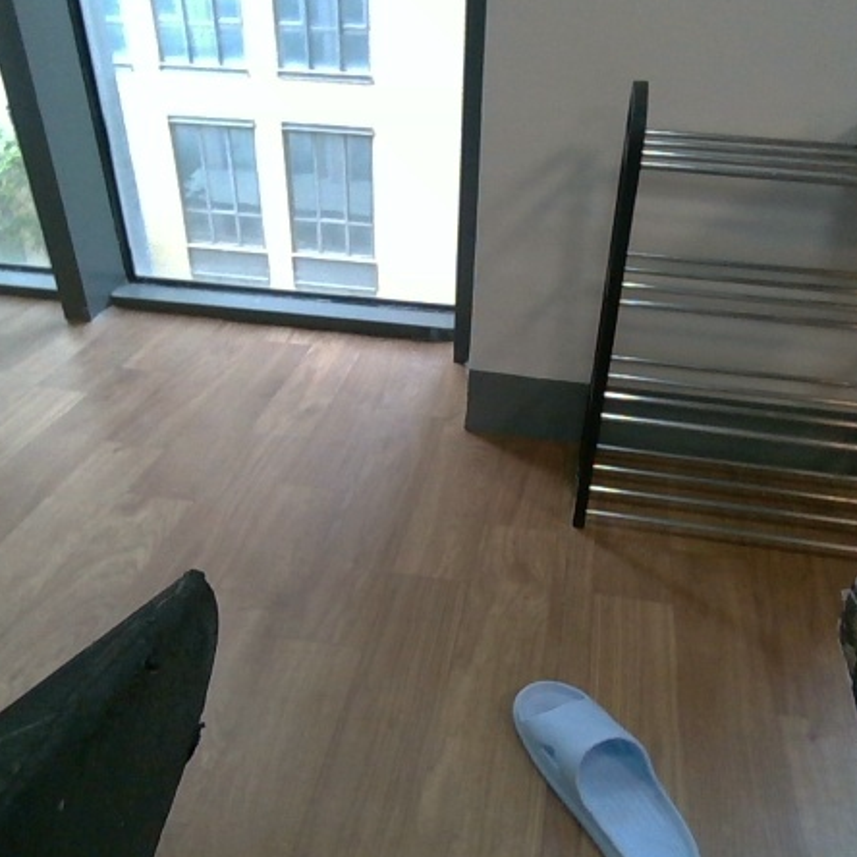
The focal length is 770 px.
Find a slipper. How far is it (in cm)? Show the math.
Position in the image: (589, 759)
Endpoints: (574, 814), (647, 758)
Size in pixels = √((647 − 574)² + (814 − 758)²) = 92 px
True size ≈ 8.4 cm
Distance from the camera = focal length × true size / size in pixels = 770 × 8.4 / 92 = 70.3 cm
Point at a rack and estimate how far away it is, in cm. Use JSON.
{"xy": [811, 460], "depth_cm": 114.3}
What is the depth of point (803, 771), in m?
0.711
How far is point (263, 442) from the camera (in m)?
1.161
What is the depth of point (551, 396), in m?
1.184
